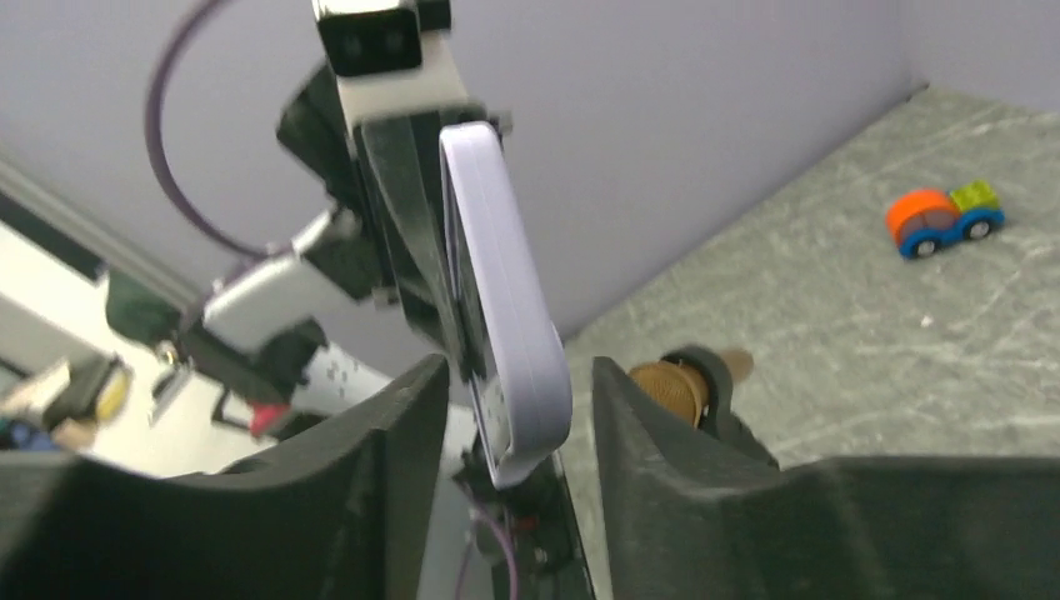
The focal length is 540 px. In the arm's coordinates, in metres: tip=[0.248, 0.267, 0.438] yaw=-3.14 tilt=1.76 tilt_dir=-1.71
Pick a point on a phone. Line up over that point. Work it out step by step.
Phone: at (509, 356)
Spot straight below the gripper: below the image
Offset right in the image: about 0.022 m
Offset up in the image: about -0.036 m (as if seen from straight overhead; perspective puts the point's pixel above the landing spot)
Image right, in the arm's axes = (cos(yaw), sin(yaw)) = (cos(-3.14), sin(-3.14)) = (-1.000, -0.002)
Image up, in the arm's axes = (-sin(yaw), cos(yaw)) = (0.002, -1.000)
Move = offset right * image right + offset up * image up = 0.022 * (-1.000, -0.002) + (-0.036) * (0.002, -1.000) = (-0.022, 0.036) m
Target = tip + move = (0.248, 0.267) + (-0.022, 0.036) = (0.226, 0.303) m
Length of the move = sqrt((-0.022)^2 + 0.036^2) = 0.042 m
Lined up already (within 0.02 m)? 0.042 >= 0.02, so no
